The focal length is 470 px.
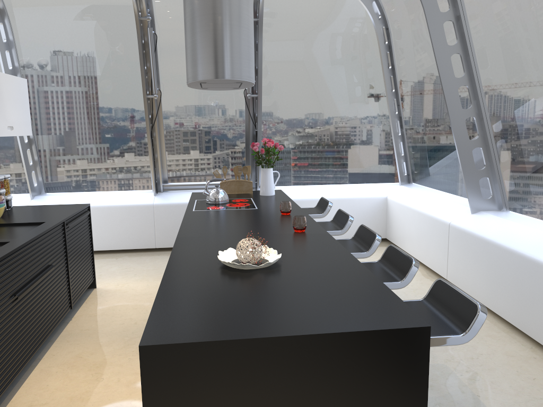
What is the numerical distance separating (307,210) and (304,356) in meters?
3.08

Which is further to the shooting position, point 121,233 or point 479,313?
point 121,233

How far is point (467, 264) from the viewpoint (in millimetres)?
4210

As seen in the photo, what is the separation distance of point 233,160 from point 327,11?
2220mm

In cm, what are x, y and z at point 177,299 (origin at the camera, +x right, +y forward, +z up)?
(-39, 196, -40)

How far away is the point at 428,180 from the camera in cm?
615

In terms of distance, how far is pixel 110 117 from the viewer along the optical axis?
19.5ft

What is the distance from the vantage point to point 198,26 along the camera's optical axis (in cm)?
370

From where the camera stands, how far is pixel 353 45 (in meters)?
5.91

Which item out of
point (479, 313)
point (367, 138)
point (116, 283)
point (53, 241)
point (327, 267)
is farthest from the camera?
point (367, 138)

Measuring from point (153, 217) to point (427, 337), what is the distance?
15.7ft

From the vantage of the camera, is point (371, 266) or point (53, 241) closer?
point (371, 266)

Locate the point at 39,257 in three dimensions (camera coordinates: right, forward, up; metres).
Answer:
(-1.60, 3.25, -0.38)

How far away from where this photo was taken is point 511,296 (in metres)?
3.56

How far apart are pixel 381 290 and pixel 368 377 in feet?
1.49

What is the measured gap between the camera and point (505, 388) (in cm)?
281

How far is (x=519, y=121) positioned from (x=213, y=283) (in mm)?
3051

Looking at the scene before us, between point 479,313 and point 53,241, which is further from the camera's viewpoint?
point 53,241

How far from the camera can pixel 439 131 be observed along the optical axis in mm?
5368

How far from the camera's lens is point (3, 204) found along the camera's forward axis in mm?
3851

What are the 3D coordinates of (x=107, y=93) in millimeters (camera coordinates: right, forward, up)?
(-2027, 5808, 1365)

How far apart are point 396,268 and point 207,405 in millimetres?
1401

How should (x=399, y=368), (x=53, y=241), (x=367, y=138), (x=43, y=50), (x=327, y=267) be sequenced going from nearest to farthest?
(x=399, y=368), (x=327, y=267), (x=53, y=241), (x=43, y=50), (x=367, y=138)
